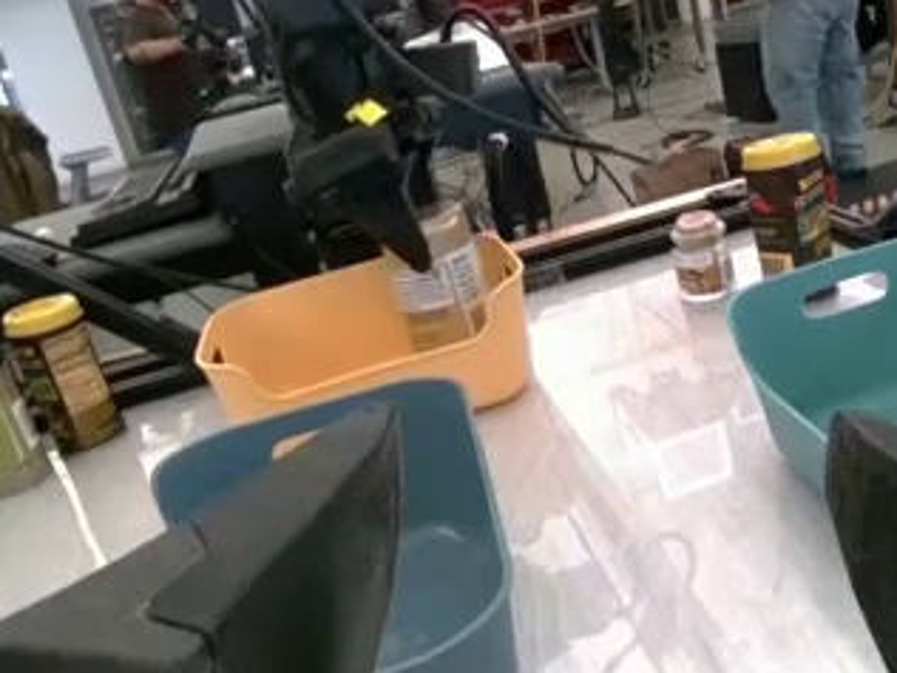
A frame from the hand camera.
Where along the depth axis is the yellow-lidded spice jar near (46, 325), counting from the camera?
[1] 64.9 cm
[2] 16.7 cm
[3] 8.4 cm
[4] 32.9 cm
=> 1
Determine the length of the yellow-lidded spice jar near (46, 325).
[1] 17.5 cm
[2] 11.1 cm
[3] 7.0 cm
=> 2
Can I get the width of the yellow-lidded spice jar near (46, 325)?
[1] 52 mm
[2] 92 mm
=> 1
